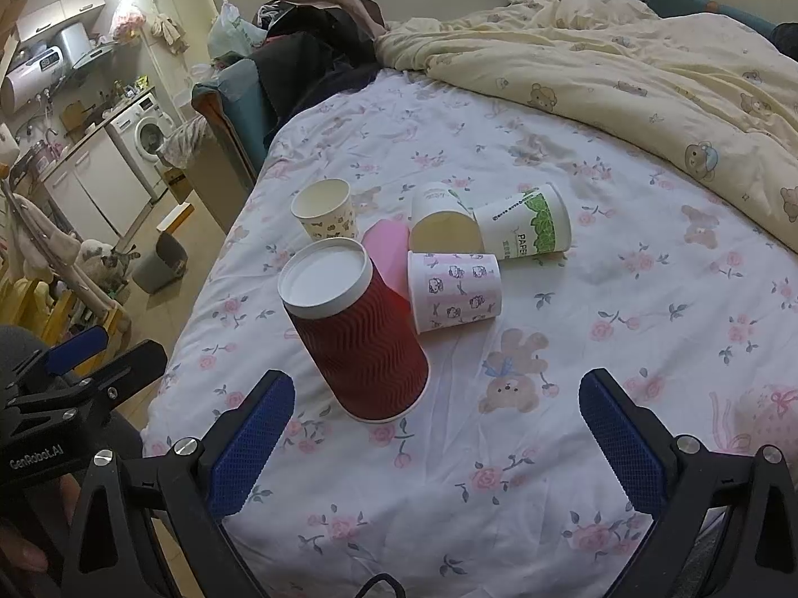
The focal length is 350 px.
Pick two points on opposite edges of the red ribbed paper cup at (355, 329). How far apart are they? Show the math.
Real span ≈ 6.4 cm
Edge pixels: (311, 356), (396, 305)
Span in pixels = sqrt((396 - 311)^2 + (356 - 305)^2) = 99 px
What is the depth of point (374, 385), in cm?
22.6
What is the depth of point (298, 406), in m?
0.27
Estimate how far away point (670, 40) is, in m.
0.56
